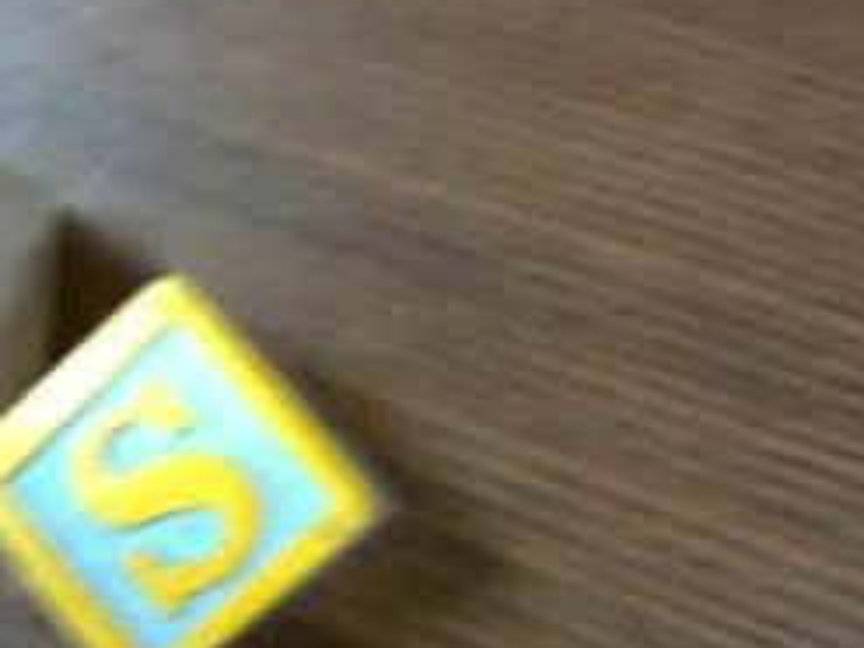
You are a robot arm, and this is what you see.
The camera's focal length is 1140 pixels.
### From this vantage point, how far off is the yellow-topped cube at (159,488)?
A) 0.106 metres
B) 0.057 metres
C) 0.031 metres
A) 0.106 metres

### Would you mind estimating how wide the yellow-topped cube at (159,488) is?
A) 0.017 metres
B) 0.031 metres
B) 0.031 metres

